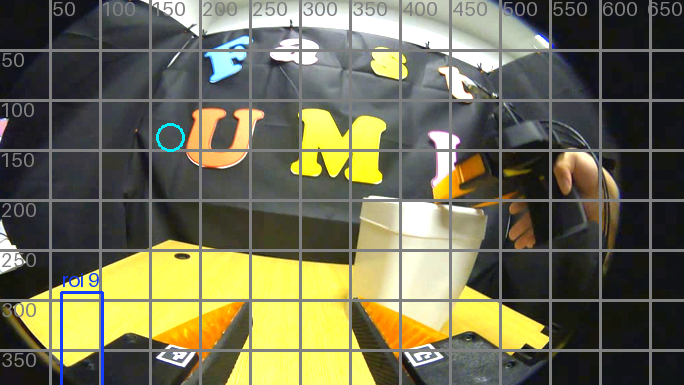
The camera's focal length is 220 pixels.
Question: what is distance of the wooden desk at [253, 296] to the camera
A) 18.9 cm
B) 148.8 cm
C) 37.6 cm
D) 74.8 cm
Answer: C

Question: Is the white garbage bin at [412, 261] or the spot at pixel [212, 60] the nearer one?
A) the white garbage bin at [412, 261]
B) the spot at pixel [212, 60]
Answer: A

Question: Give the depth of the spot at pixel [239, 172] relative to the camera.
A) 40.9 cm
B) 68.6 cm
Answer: B

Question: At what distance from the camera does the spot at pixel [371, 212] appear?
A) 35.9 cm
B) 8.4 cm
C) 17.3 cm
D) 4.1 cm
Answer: A

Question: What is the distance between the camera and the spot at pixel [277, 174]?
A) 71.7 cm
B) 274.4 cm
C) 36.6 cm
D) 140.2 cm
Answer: A

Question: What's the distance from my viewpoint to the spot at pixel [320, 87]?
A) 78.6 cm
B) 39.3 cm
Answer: A

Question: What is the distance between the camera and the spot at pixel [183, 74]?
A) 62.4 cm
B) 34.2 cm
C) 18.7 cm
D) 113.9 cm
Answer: A

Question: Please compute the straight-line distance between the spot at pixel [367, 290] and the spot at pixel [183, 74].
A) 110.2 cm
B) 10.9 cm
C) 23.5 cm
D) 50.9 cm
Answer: A

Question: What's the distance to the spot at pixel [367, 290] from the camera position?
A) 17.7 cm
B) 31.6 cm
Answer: B

